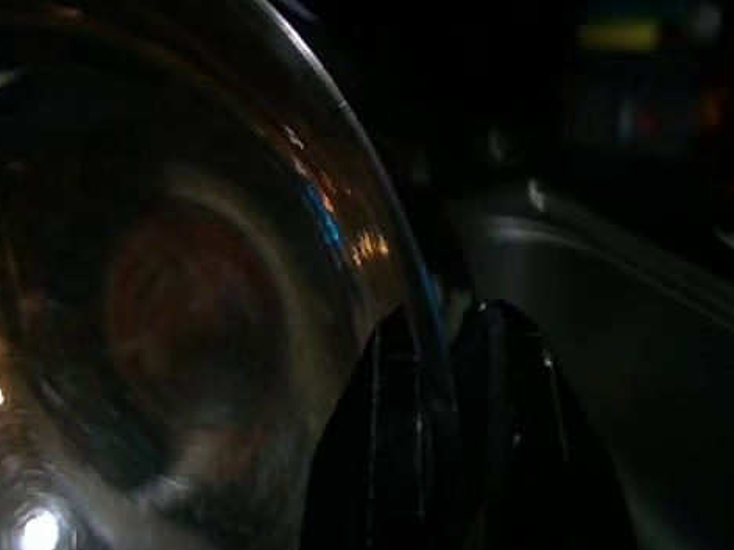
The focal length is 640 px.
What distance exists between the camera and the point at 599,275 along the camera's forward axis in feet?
1.602

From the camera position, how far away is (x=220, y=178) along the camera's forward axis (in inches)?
4.92

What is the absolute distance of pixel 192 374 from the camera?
139 millimetres

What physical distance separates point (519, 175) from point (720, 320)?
0.222 meters

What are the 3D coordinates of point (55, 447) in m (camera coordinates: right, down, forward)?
(-0.070, 0.039, 0.147)

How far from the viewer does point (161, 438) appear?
0.466 feet

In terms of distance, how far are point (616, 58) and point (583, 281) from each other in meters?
0.223

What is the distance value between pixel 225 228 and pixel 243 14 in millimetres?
59

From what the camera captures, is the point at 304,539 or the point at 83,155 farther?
the point at 83,155

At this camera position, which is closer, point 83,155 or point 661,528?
point 83,155

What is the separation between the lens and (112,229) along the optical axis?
0.137 meters

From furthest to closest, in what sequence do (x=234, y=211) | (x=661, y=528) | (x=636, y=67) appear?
(x=636, y=67) > (x=661, y=528) > (x=234, y=211)

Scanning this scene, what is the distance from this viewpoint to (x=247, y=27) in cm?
7.7

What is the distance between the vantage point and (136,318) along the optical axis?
0.141 m

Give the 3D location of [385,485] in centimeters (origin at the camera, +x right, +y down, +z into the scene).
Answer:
(0.2, 2.3, 7.0)

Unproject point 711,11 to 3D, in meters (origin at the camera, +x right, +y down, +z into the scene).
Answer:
(0.329, -0.252, 0.579)

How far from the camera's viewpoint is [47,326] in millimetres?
148

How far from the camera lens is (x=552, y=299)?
52.2 centimetres

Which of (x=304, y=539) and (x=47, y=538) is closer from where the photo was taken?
(x=304, y=539)

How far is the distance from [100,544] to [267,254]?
74mm

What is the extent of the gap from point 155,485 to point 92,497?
0.59 inches

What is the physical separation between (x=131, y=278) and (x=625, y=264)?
1.362 feet

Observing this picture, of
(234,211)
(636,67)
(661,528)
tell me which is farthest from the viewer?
(636,67)
